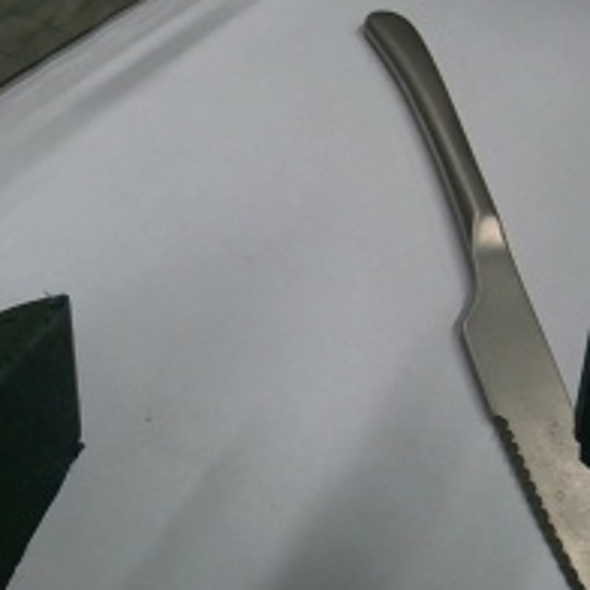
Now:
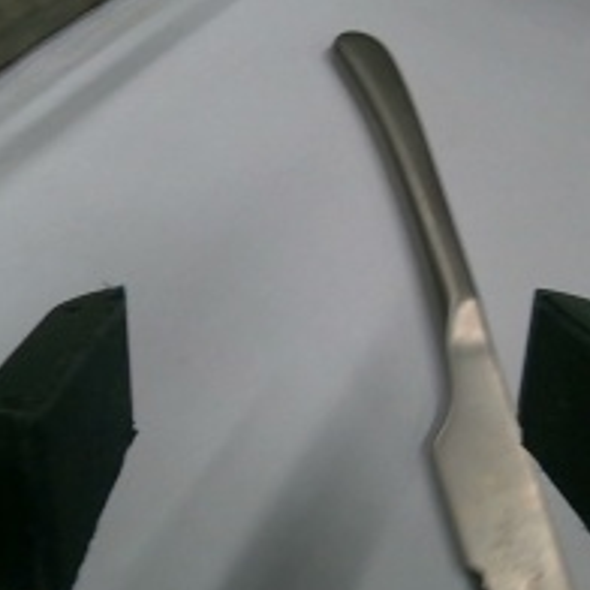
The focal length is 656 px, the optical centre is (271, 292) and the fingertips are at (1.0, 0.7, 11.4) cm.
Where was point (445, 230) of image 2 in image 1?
[470, 170]
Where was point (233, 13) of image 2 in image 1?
out of view
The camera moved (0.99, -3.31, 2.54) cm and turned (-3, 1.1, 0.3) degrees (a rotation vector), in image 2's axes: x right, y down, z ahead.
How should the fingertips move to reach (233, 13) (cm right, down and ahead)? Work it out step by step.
Match in image 1: out of view, so can't triangulate
Estimated depth ≈ 21.9 cm
Right of the camera = (x − centre x) × depth ÷ focal length = (233 − 271) × 21.9 ÷ 656 = -1.3 cm
Down from the camera = (y − centre y) × depth ÷ focal length = (13 − 292) × 21.9 ÷ 656 = -9.3 cm
Offset = (right, down, depth) − fingertips = (-1.3, -9.3, 21.9) − (1.0, 0.7, 11.4) = (-2.3, -10.0, 10.5) cm
Would the fingertips close on that exact spot? no
